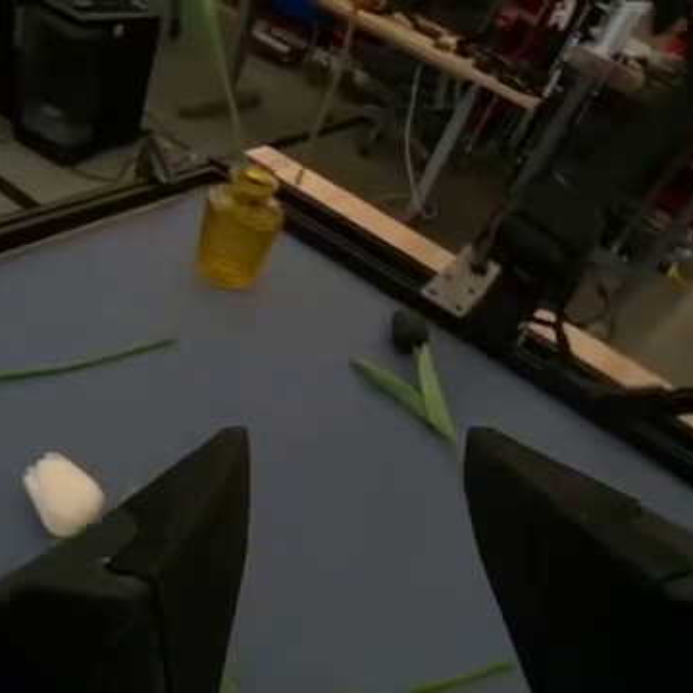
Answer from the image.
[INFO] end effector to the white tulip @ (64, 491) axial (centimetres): 19.3
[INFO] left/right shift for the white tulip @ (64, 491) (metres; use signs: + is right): -0.141
